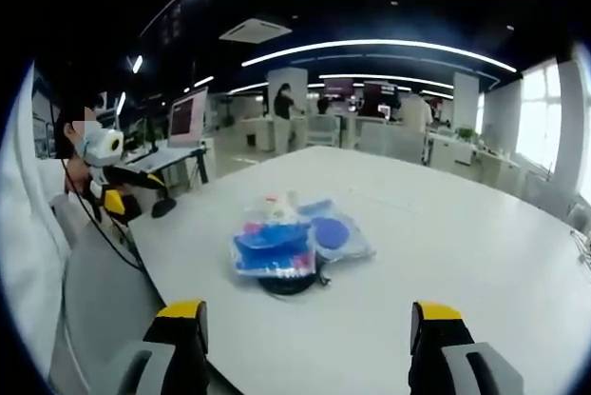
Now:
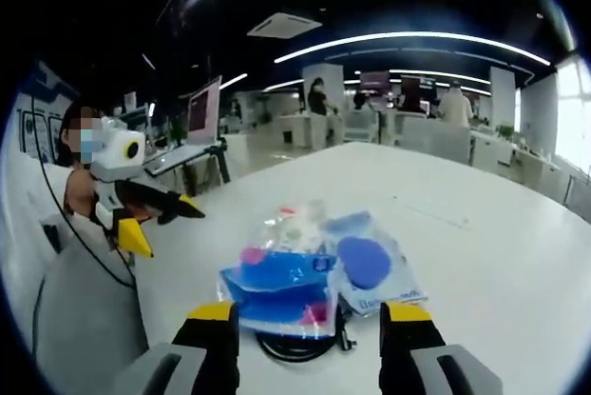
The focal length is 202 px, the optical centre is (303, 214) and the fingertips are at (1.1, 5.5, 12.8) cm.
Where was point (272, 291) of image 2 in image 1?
[270, 247]
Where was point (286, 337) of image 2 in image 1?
[280, 278]
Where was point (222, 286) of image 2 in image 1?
[233, 247]
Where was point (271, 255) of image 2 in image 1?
[265, 226]
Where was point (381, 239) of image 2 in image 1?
[341, 218]
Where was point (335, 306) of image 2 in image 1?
[314, 255]
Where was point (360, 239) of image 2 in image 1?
[326, 218]
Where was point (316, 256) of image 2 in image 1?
[297, 226]
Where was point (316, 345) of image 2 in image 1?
[302, 281]
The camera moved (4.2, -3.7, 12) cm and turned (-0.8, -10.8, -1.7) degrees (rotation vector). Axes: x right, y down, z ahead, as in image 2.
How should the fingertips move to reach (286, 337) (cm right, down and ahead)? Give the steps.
Match in image 1: (280, 278)
Lens distortion: too large to triangulate
Depth ≈ 19.3 cm
Right of the camera ≈ -1.9 cm
Down from the camera ≈ 13.7 cm
From the fingertips = (right, down, depth) − fingertips = (-1.9, 13.7, 19.3) − (1.1, 5.5, 12.8) = (-3.0, 8.2, 6.5) cm
Would closing now pinch that exact spot? no
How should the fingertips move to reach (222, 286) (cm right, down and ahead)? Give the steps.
Match in image 1: (233, 247)
Lens distortion: too large to triangulate
Depth ≈ 21.9 cm
Right of the camera ≈ -9.8 cm
Down from the camera ≈ 8.7 cm
From the fingertips = (right, down, depth) − fingertips = (-9.8, 8.7, 21.9) − (1.1, 5.5, 12.8) = (-10.9, 3.2, 9.1) cm
Would closing now pinch that exact spot? no
